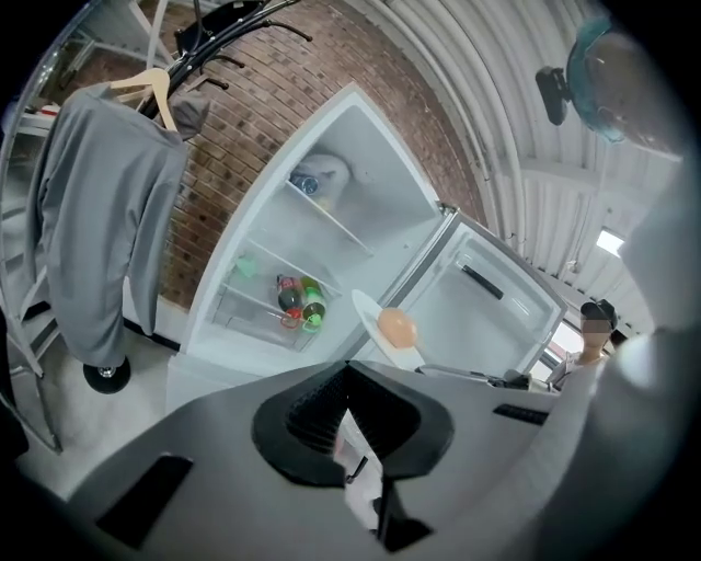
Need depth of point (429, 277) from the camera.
43.4 centimetres.
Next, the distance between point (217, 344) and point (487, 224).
254.5 centimetres.
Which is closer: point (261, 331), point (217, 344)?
Point (217, 344).
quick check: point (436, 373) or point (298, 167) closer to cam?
Point (436, 373).
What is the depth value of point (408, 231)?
55.6 centimetres.
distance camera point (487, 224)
159.6 centimetres.
